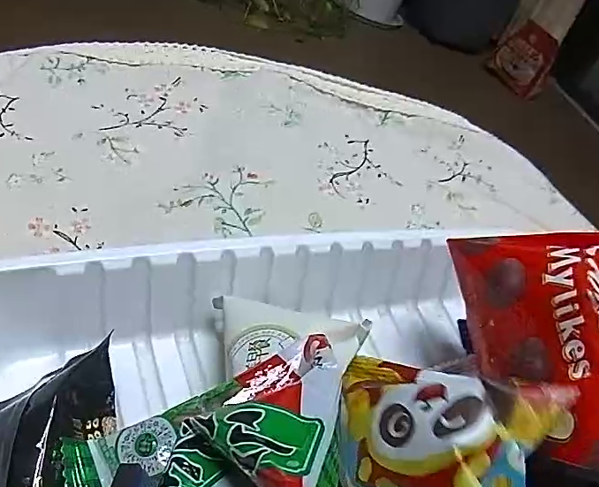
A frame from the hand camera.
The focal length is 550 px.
the depth at the point at (x=598, y=484)?
A. 6.9 cm
B. 3.9 cm
C. 21.3 cm
D. 12.1 cm
Answer: D
How far away does the point at (x=40, y=401) sit from the point where this was shot?
A. 12.6 cm
B. 23.7 cm
C. 6.7 cm
Answer: A
What distance is the point at (x=112, y=84) from the camera at?
A. 13.3 cm
B. 135.3 cm
C. 28.8 cm
D. 62.5 cm
Answer: C
Camera-to-point at (x=288, y=155) range?
A. 28.9 cm
B. 13.3 cm
C. 62.5 cm
Answer: A
How far does the point at (x=112, y=84) sit from the point at (x=288, y=155)?
A. 10.6 cm
B. 6.1 cm
C. 3.5 cm
D. 2.0 cm
Answer: A
I want to know how far the point at (x=362, y=279) is from the camera.
A. 36.0 cm
B. 98.6 cm
C. 59.6 cm
D. 21.8 cm
Answer: D
Are the camera and the point at (x=276, y=146) less than 10 cm apart?
A. Yes
B. No
Answer: B
